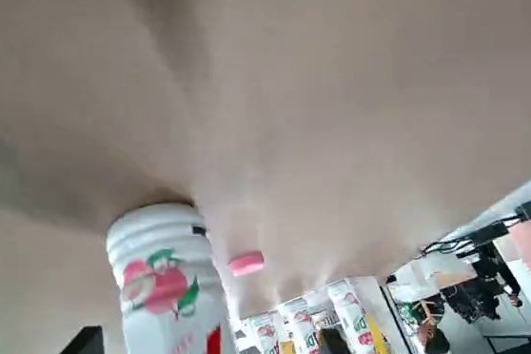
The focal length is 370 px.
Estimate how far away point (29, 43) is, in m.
0.10
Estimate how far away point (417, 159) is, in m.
0.29
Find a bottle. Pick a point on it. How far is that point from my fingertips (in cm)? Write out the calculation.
Where the fingertips would meet: at (213, 333), depth ≈ 15.6 cm
Bottle: at (175, 333), depth ≈ 19.4 cm
Ahead = object depth − fingertip depth = 19.4 − 15.6 = 3.8 cm
Right of the fingertips ≈ -2.2 cm
Down from the fingertips ≈ 1.2 cm
Distance = √(ahead² + right² + down²) = √(3.8² + (-2.2)² + 1.2²) = 4.6 cm
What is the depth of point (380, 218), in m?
0.44
